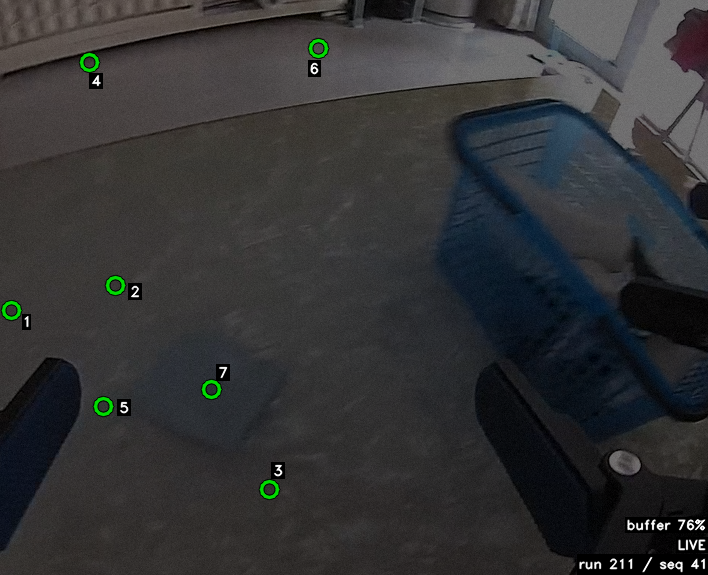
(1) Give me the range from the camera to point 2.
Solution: 0.336 m.
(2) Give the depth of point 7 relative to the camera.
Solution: It's 0.299 m away.
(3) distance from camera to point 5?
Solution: I'd say 0.281 m.
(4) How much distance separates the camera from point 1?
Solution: Somewhere near 0.300 m.
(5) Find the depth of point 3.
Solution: I'd estimate 0.276 m.
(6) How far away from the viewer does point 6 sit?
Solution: I'd estimate 1.444 m.
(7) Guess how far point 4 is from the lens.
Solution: It's roughly 1.202 m from the lens.
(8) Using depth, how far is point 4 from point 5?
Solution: Around 1.392 m, point to point.
